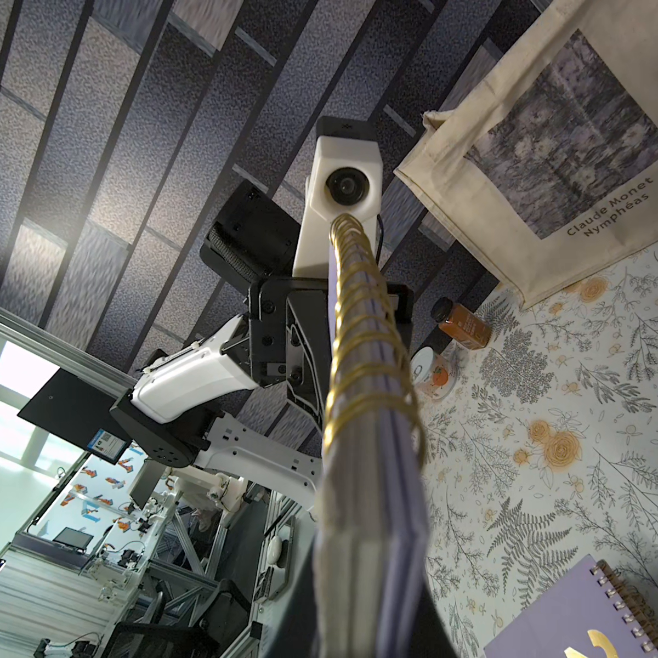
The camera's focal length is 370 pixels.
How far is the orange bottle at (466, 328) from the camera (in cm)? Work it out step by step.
True size ≈ 11.5 cm
Opposite edges: (434, 305), (487, 343)
Apparent size = √((487 − 434)² + (343 − 305)²) = 65 px
Depth = focal length × true size ÷ apparent size = 370 × 11.5 ÷ 65 = 65.5 cm
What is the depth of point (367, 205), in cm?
17.8
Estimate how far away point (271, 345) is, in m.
0.227
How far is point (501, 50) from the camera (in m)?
0.623
